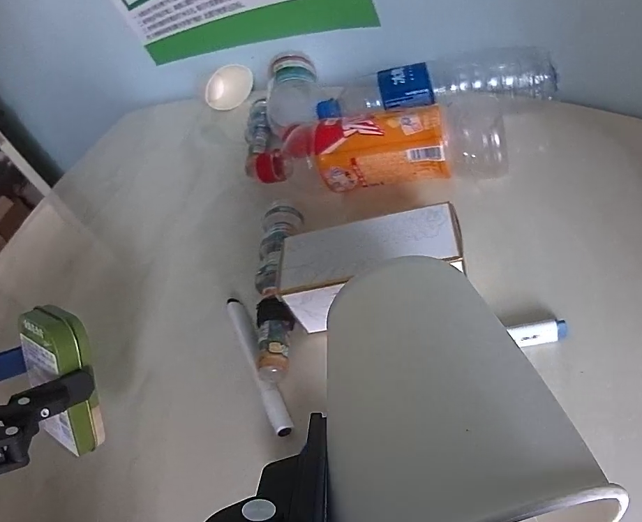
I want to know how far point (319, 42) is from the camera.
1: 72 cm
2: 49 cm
2
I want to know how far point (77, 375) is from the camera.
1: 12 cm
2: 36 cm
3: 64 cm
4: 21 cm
4
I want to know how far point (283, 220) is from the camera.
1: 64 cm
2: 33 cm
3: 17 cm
2
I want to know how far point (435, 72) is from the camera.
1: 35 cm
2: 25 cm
1
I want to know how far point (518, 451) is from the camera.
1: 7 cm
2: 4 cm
1
